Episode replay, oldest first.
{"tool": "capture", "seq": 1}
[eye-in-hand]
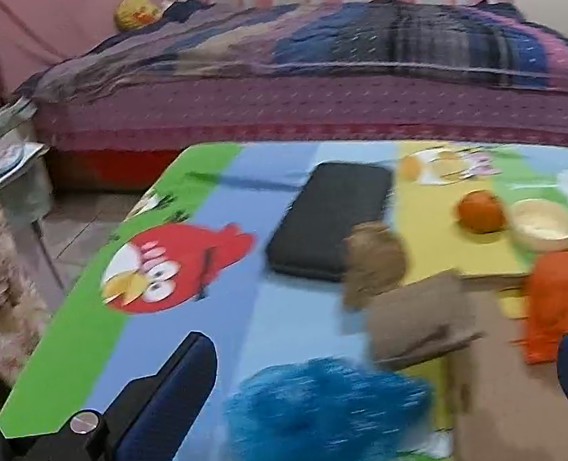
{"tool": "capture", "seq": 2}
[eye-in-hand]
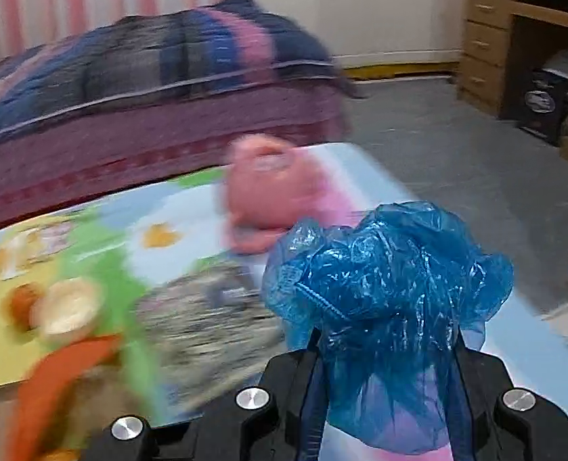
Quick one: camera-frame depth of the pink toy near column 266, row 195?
Looks like 34.4 centimetres.
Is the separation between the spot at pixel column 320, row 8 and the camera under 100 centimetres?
No
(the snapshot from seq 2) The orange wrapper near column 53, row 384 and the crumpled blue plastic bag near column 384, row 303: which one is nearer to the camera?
It's the crumpled blue plastic bag.
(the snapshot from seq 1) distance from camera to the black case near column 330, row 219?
Close to 33.9 centimetres.
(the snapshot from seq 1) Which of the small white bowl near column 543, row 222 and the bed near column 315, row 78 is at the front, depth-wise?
The small white bowl is closer.
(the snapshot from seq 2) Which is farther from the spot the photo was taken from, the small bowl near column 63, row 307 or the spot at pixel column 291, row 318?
That would be the small bowl near column 63, row 307.
